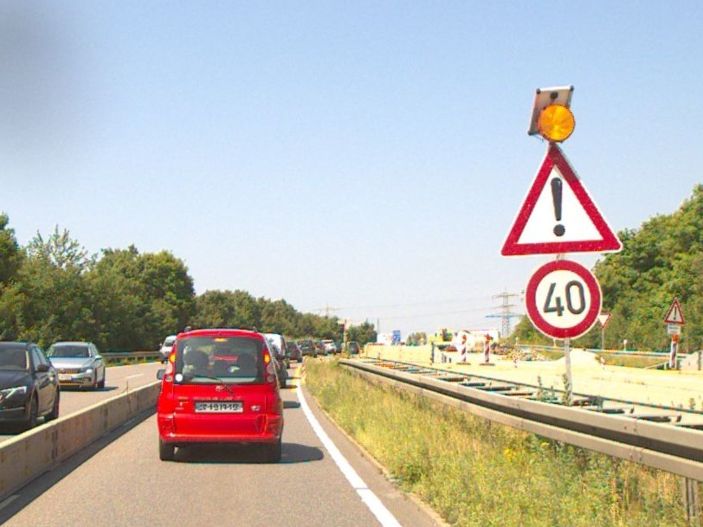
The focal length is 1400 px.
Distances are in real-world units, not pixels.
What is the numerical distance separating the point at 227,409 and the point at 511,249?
18.5 ft

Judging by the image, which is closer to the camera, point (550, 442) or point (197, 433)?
point (550, 442)

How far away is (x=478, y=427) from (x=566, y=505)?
8.12m

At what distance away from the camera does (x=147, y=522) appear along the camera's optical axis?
11.9 metres

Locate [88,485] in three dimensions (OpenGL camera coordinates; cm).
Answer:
(-282, -227, -1483)

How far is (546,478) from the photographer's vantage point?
11685 millimetres

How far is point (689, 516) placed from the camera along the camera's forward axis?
29.0 feet

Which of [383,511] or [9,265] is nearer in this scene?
[383,511]

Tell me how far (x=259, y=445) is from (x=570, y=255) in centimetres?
604

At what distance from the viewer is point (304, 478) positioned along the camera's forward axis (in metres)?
15.8

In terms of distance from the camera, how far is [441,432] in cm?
1792

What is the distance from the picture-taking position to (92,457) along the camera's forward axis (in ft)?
60.0

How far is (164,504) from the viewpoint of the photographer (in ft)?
43.0

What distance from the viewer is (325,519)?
12219mm

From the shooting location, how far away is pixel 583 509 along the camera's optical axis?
9869mm

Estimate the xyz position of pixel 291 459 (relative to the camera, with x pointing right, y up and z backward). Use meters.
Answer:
(-0.79, -2.44, -18.16)

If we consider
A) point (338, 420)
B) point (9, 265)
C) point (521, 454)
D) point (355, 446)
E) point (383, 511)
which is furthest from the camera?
point (9, 265)

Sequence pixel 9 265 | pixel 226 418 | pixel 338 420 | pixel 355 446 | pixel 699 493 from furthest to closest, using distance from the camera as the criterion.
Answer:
1. pixel 9 265
2. pixel 338 420
3. pixel 355 446
4. pixel 226 418
5. pixel 699 493

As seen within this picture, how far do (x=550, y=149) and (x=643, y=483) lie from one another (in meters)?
3.82

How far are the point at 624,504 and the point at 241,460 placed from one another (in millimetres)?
8813

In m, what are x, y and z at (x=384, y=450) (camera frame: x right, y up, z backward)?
(0.42, -2.22, -17.41)

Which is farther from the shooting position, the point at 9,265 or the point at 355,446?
the point at 9,265

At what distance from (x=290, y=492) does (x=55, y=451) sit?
12.6 ft
